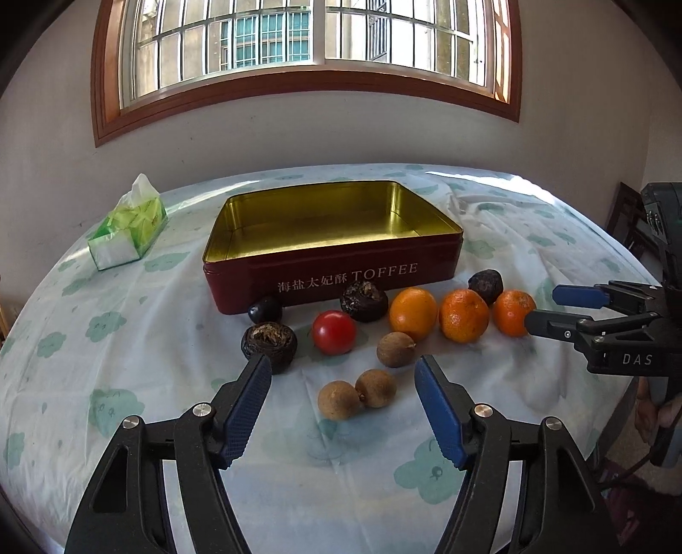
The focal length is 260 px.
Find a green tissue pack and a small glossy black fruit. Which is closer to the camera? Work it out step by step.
Green tissue pack: pixel (131, 227), depth ≈ 26.5 cm
Small glossy black fruit: pixel (264, 310), depth ≈ 19.1 cm
Compare the depths: 19.1 < 26.5
Closer to the camera: small glossy black fruit
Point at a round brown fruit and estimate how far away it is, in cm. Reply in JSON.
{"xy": [377, 387], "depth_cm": 13.9}
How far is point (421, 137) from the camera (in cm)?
73.2
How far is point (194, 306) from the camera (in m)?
0.21
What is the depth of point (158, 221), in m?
0.34
